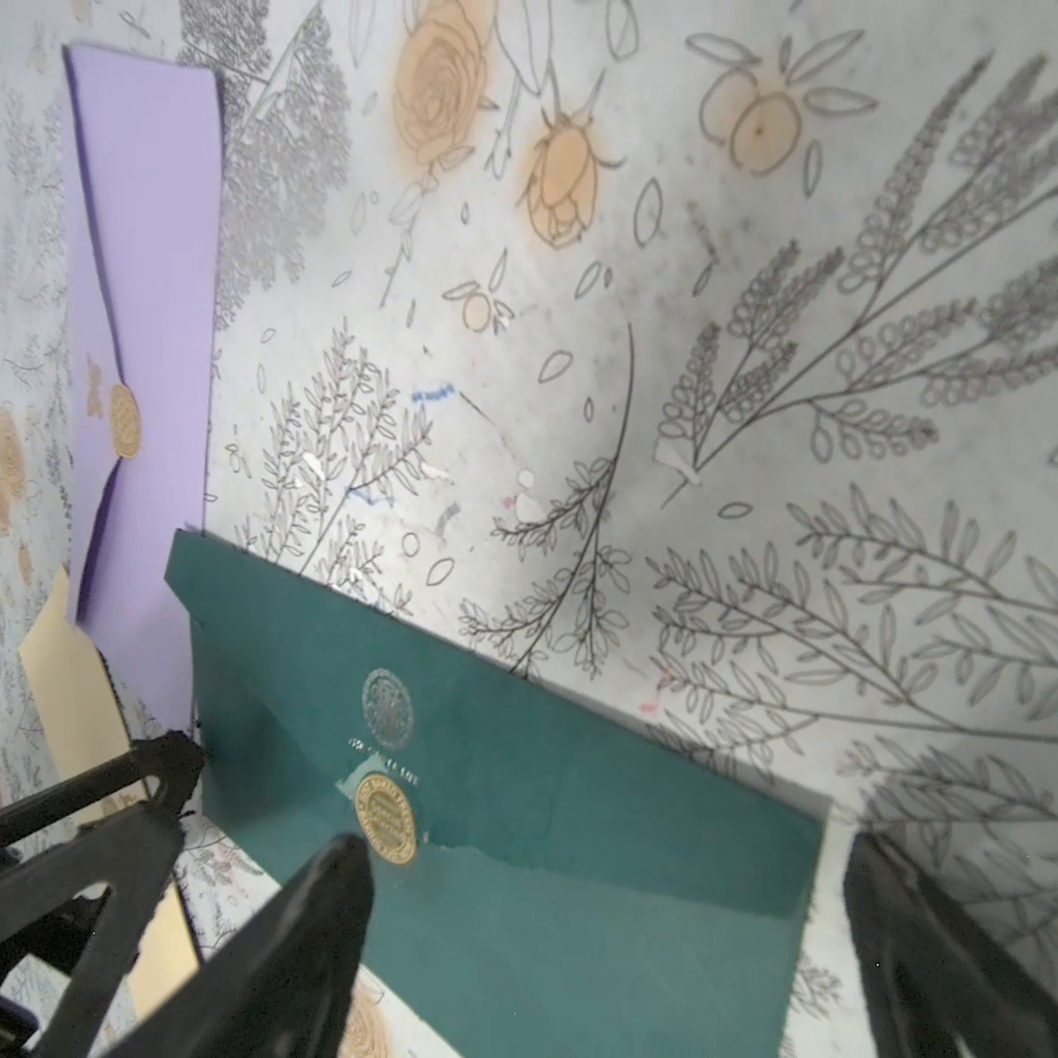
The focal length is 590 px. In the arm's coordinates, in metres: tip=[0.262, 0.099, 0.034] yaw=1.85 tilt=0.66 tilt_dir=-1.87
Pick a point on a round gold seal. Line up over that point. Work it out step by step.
Round gold seal: pixel (383, 806)
Spot straight below the gripper: (674, 801)
Error right in the image ~ -0.088 m
Error up in the image ~ -0.029 m
Image right, in the arm's axes = (cos(yaw), sin(yaw)) = (cos(1.85), sin(1.85)) = (-0.276, 0.961)
Image up, in the arm's axes = (-sin(yaw), cos(yaw)) = (-0.961, -0.276)
Move = error right * image right + error up * image up = -0.088 * (-0.276, 0.961) + (-0.029) * (-0.961, -0.276) = (0.052, -0.077) m
Target = tip + move = (0.262, 0.099) + (0.052, -0.077) = (0.314, 0.022) m
Distance to move = sqrt(0.052**2 + (-0.077)**2) = 0.093 m
Lined up to begin with (within 0.02 m)? 0.093 >= 0.02, so no
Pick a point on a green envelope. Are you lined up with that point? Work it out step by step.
Green envelope: pixel (590, 920)
Spot straight below the gripper: (674, 801)
Error right in the image ~ -0.020 m
Error up in the image ~ -0.033 m
Image right, in the arm's axes = (cos(yaw), sin(yaw)) = (cos(1.85), sin(1.85)) = (-0.276, 0.961)
Image up, in the arm's axes = (-sin(yaw), cos(yaw)) = (-0.961, -0.276)
Move = error right * image right + error up * image up = -0.020 * (-0.276, 0.961) + (-0.033) * (-0.961, -0.276) = (0.037, -0.010) m
Target = tip + move = (0.262, 0.099) + (0.037, -0.010) = (0.299, 0.089) m
Distance to move = sqrt(0.037**2 + (-0.010)**2) = 0.038 m
Lined up (within 0.02 m)? 0.038 >= 0.02, so no
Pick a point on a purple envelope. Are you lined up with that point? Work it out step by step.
Purple envelope: pixel (143, 134)
Spot straight below the gripper: (674, 801)
Error right in the image ~ -0.186 m
Error up in the image ~ 0.153 m
Image right, in the arm's axes = (cos(yaw), sin(yaw)) = (cos(1.85), sin(1.85)) = (-0.276, 0.961)
Image up, in the arm's axes = (-sin(yaw), cos(yaw)) = (-0.961, -0.276)
Move = error right * image right + error up * image up = -0.186 * (-0.276, 0.961) + 0.153 * (-0.961, -0.276) = (-0.096, -0.221) m
Target = tip + move = (0.262, 0.099) + (-0.096, -0.221) = (0.166, -0.122) m
Distance to move = sqrt((-0.096)**2 + (-0.221)**2) = 0.241 m
Lined up (within 0.02 m)? 0.241 >= 0.02, so no
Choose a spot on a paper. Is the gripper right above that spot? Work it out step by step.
Paper: pixel (61, 659)
Spot straight below the gripper: (674, 801)
Error right in the image ~ -0.344 m
Error up in the image ~ -0.038 m, after correcting for the viewing angle (in raw pixels, the point is above the landing spot)
Image right, in the arm's axes = (cos(yaw), sin(yaw)) = (cos(1.85), sin(1.85)) = (-0.276, 0.961)
Image up, in the arm's axes = (-sin(yaw), cos(yaw)) = (-0.961, -0.276)
Move = error right * image right + error up * image up = -0.344 * (-0.276, 0.961) + (-0.038) * (-0.961, -0.276) = (0.131, -0.320) m
Target = tip + move = (0.262, 0.099) + (0.131, -0.320) = (0.393, -0.221) m
Distance to move = sqrt(0.131**2 + (-0.320)**2) = 0.346 m
Lined up (within 0.02 m)? 0.346 >= 0.02, so no
